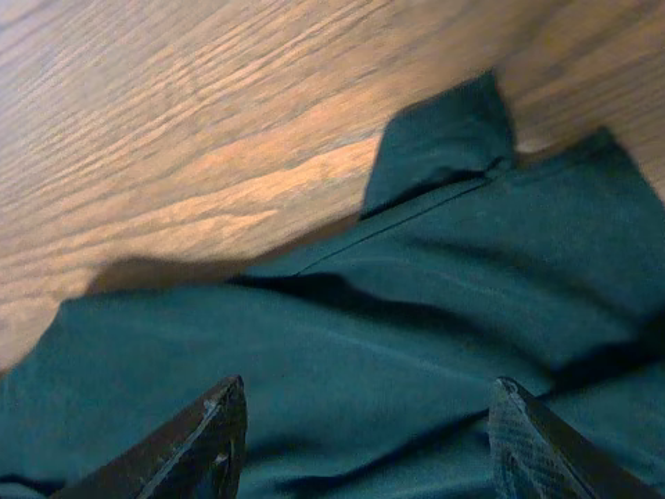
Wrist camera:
the dark fabric located at column 516, row 272 fingertip range - 137 millimeters
